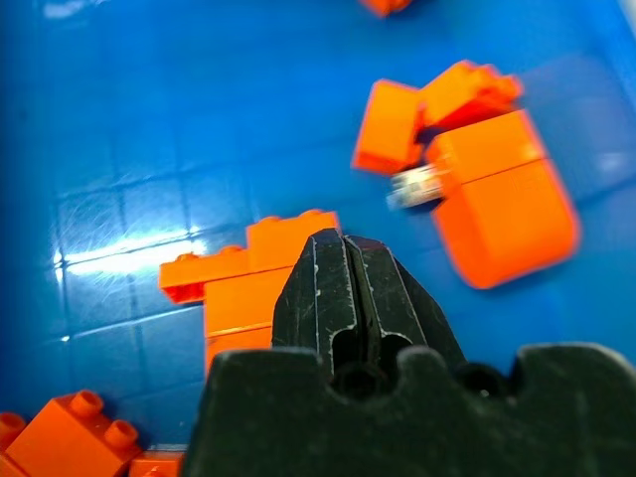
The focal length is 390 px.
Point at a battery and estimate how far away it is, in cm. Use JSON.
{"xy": [417, 185], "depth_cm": 13.5}
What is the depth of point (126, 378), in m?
0.13
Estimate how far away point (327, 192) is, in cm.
15.3
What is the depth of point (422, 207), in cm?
15.1
